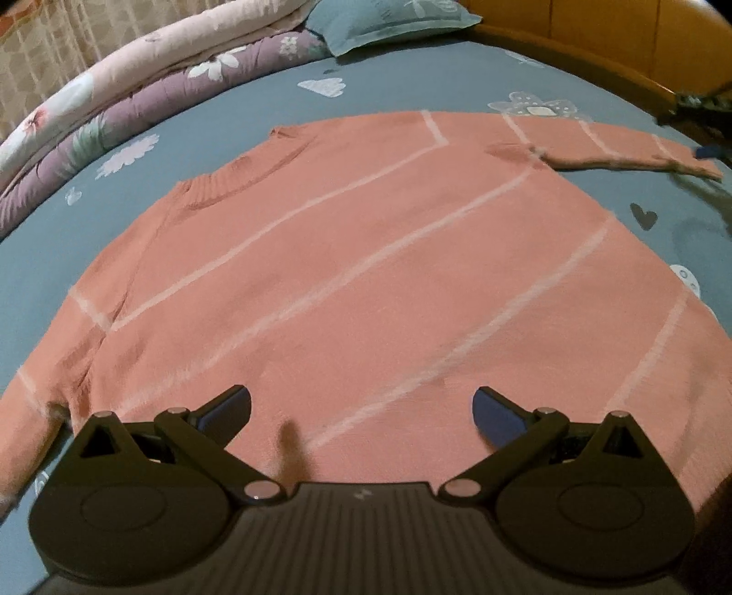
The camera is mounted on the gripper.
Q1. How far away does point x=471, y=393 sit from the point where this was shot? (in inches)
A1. 6.8 inches

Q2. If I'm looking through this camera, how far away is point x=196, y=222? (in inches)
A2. 11.7 inches

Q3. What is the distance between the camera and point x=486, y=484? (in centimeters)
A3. 6.2 centimeters

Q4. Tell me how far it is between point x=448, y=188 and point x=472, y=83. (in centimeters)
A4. 36.4 centimeters

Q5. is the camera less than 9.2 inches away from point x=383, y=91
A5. Nope

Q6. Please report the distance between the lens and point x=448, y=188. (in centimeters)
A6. 27.4 centimeters

